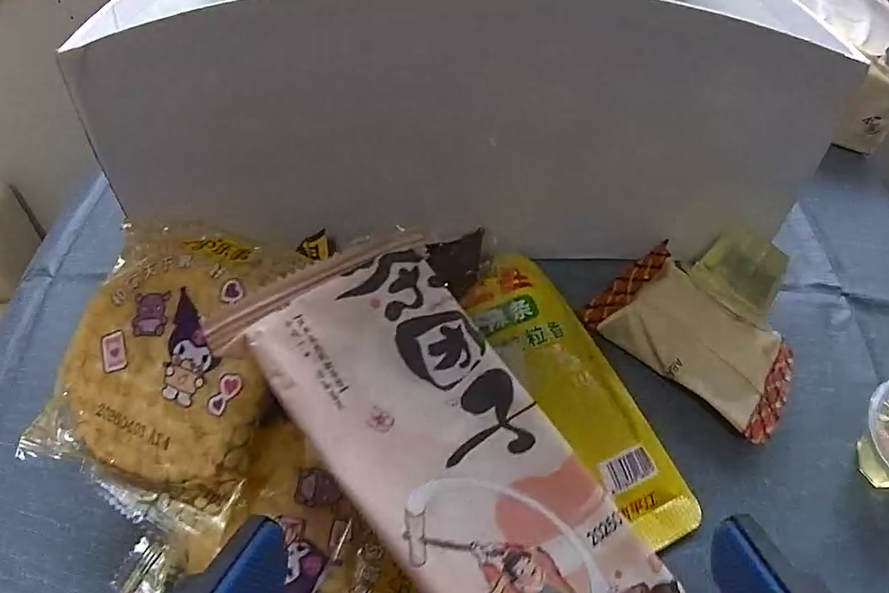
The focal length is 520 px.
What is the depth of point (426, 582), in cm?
11.2
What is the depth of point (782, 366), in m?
0.189
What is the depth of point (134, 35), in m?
0.099
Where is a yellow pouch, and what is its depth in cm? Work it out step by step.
Position in the image: (514, 306)
Opposite edges: (489, 273), (688, 531)
Apparent size = √((688 − 489)² + (531 − 273)²) = 326 px
True size ≈ 11.0 cm
Distance = focal length × true size / apparent size = 520 × 11.0 / 326 = 17.5 cm
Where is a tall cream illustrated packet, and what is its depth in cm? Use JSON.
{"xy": [462, 476], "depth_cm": 12.4}
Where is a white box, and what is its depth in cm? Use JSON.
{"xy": [570, 81], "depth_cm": 14.1}
